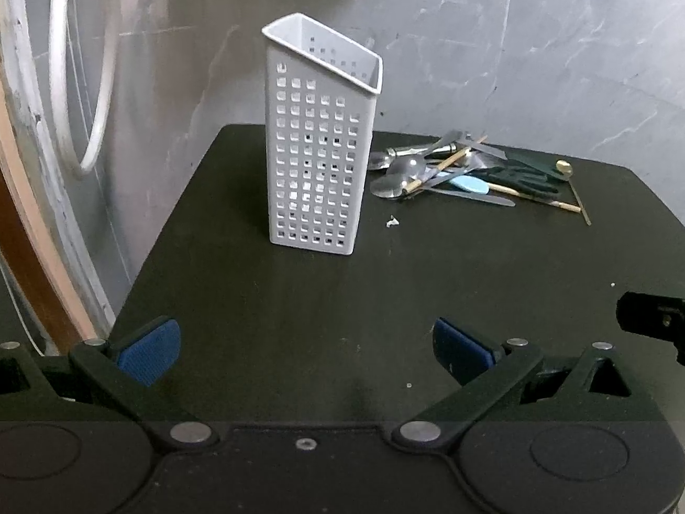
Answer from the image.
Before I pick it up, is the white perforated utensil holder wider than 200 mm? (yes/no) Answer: No.
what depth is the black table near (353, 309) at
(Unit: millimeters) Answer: It's 269 mm away.
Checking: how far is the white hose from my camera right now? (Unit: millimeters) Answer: About 291 mm.
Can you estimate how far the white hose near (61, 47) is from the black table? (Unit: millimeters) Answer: roughly 351 mm
